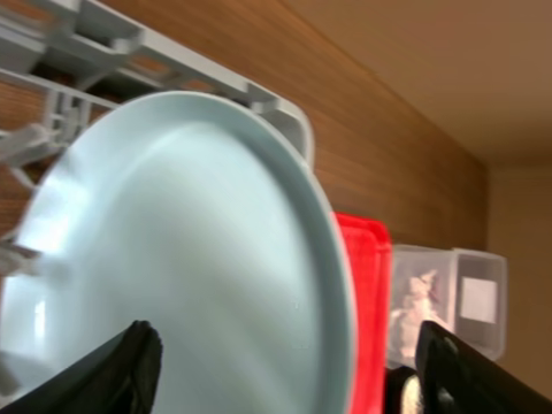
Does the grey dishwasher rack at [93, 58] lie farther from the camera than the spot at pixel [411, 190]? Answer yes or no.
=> no
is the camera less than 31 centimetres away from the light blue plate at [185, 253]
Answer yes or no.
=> yes
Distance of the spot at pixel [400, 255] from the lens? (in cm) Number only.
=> 54.8
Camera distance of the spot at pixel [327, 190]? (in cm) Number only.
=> 45.0
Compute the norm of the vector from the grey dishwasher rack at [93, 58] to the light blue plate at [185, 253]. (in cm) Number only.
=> 11.8
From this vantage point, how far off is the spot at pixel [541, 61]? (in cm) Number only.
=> 45.2
